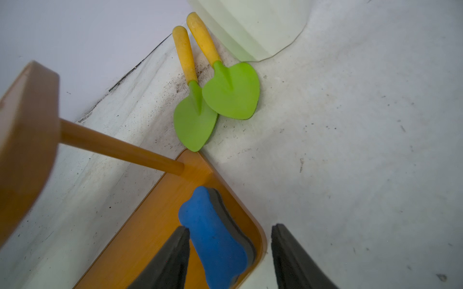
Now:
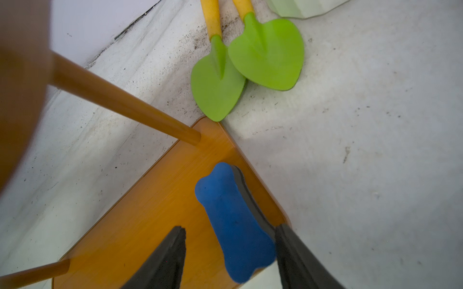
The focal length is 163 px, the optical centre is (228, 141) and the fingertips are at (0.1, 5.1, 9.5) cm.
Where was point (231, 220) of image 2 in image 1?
[208, 236]
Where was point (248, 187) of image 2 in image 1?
[225, 206]
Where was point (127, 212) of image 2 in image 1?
[120, 249]
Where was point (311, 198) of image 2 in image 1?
[279, 207]
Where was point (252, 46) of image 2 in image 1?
[221, 85]
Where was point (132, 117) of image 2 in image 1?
[123, 158]
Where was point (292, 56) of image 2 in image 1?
[251, 91]
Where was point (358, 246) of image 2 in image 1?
[320, 244]
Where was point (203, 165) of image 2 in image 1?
[187, 192]
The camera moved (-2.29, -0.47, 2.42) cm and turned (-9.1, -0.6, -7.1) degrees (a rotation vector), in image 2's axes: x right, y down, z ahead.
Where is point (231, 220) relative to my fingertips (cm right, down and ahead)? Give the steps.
Match in image 1: (208, 236)
Lens distortion: small
Without the rotation = (208, 236) rotated by (9.1, 0.6, 7.1) degrees = (202, 201)
Shift in x = 202 - 231 = -29 px
Pixels from centre = 202 - 228 = -26 px
Depth = (focal length · move right - pixels from centre · move ahead) / shift = (163 · (-2.29) - (-26) · 2.42) / (-29) = (-373.27 - (-62.92)) / (-29) = -310.35 / (-29) = 10.7 cm
Right of the camera ≈ 0.1 cm
Down from the camera ≈ 4.9 cm
Offset = (right, down, depth) - fingertips = (0.1, 4.9, 10.7) - (0.1, 5.1, 9.5) = (0.0, -0.2, 1.2) cm
Between the fingers? maybe
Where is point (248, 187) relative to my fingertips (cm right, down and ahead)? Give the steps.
Match in image 1: (225, 206)
Lens distortion: small
Without the rotation = (225, 206) rotated by (9.1, 0.6, 7.1) degrees = (221, 177)
Shift in x = 221 - 248 = -27 px
Pixels from centre = 221 - 228 = -7 px
Depth = (focal length · move right - pixels from centre · move ahead) / shift = (163 · (-2.29) - (-7) · 2.42) / (-27) = (-373.27 - (-16.94)) / (-27) = -356.33 / (-27) = 13.2 cm
Right of the camera ≈ 1.6 cm
Down from the camera ≈ 3.5 cm
Offset = (right, down, depth) - fingertips = (1.6, 3.5, 13.2) - (0.1, 5.1, 9.5) = (1.5, -1.6, 3.7) cm
Between the fingers? no
